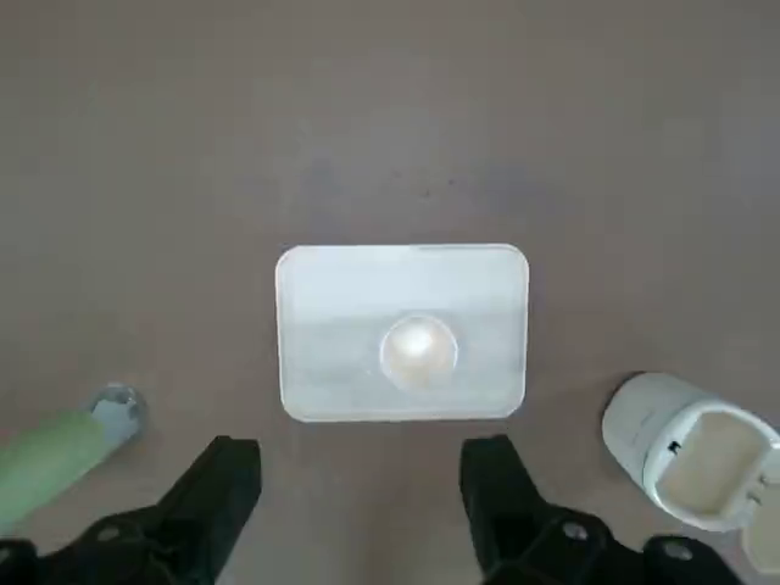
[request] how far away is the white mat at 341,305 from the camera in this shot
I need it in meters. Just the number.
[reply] 0.578
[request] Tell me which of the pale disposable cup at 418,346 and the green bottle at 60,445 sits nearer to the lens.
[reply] green bottle
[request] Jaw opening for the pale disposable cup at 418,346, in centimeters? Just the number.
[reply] 9.4
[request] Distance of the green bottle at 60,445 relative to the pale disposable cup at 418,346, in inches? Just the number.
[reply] 15.4
